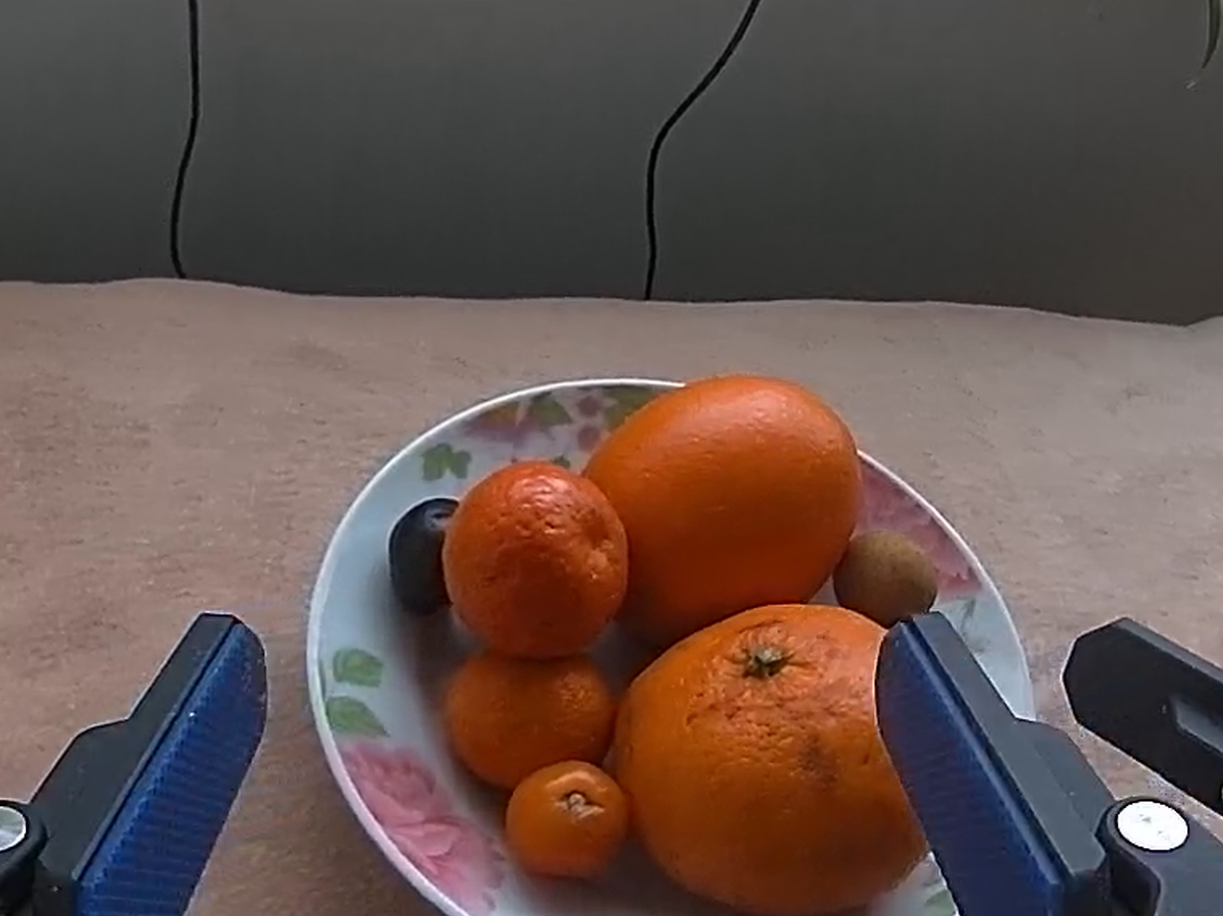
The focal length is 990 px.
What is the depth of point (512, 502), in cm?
19.9
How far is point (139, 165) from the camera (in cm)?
43.7
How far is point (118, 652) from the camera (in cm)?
22.5
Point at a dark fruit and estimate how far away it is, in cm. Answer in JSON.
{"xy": [415, 555], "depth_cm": 22.5}
